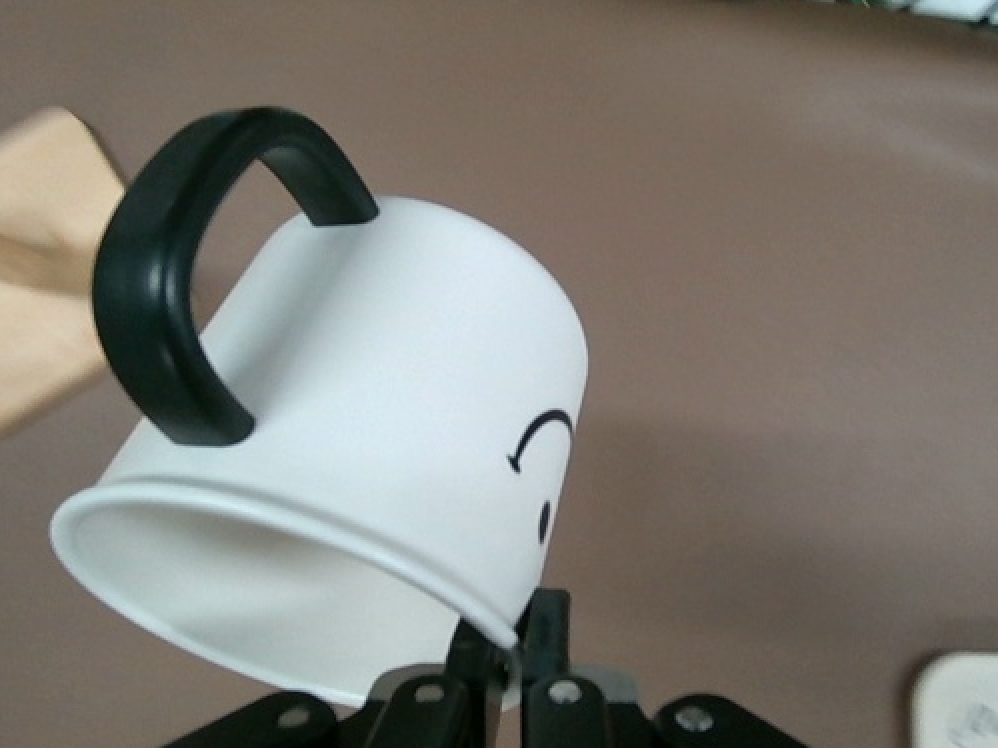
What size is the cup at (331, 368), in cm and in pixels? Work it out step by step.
True size: about 10.6 cm
Opposite edges: (250, 674), (377, 199)
Size in the image = sqrt((377 - 250)^2 + (674 - 199)^2) = 492 px
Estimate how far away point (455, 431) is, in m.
0.14
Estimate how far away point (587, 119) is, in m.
0.53
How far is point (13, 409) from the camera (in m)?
0.48
